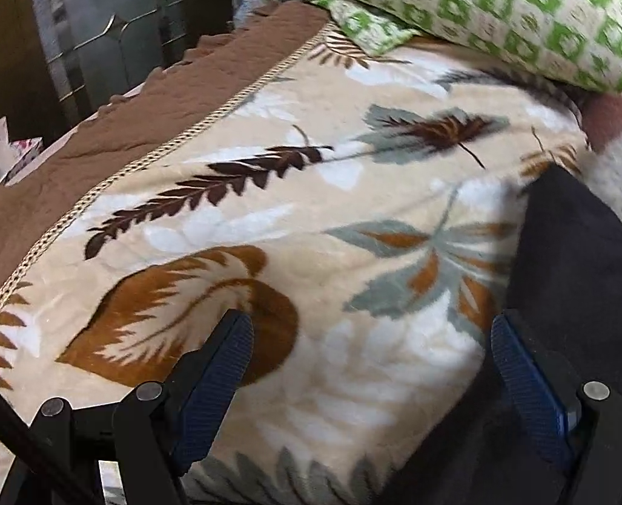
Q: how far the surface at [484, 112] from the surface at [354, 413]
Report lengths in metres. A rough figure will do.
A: about 0.35 m
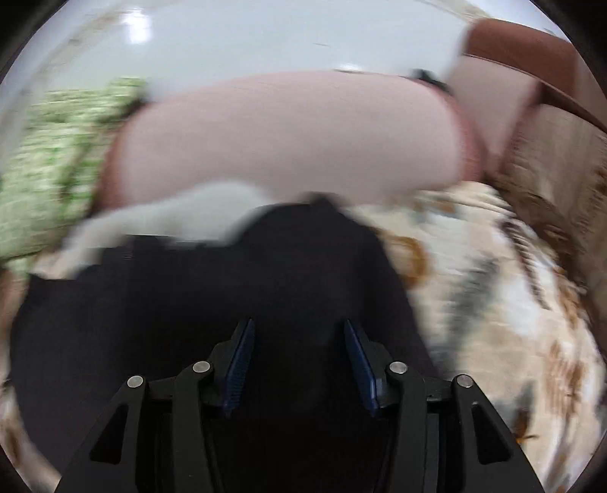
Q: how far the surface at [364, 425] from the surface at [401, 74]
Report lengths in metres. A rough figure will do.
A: about 0.73 m
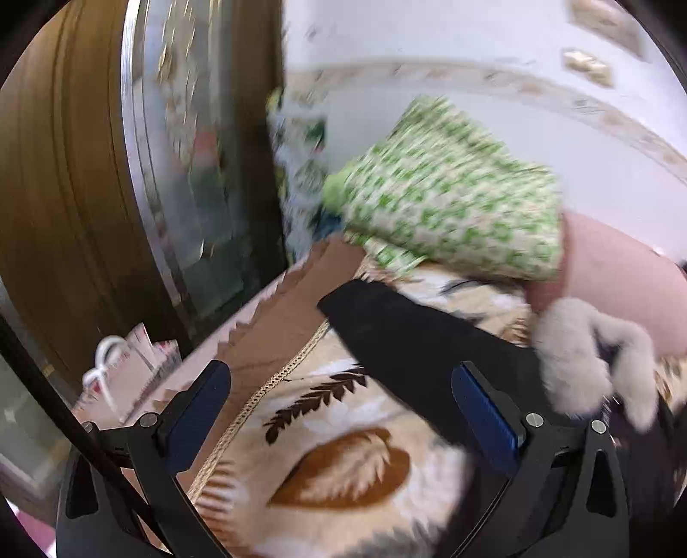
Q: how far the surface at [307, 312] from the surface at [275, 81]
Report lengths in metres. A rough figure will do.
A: about 0.83 m
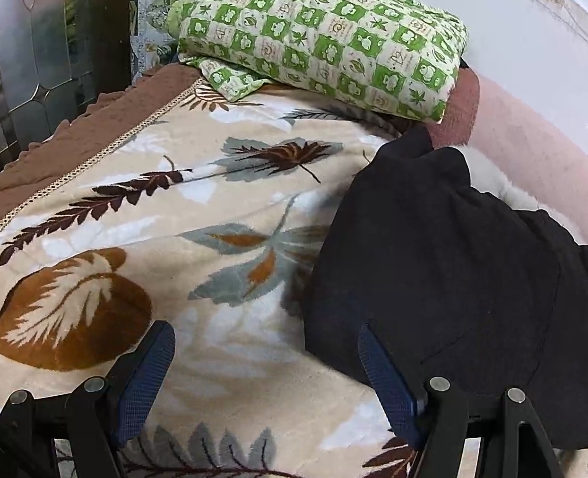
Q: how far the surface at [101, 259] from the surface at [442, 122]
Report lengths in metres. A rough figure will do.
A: about 0.52 m
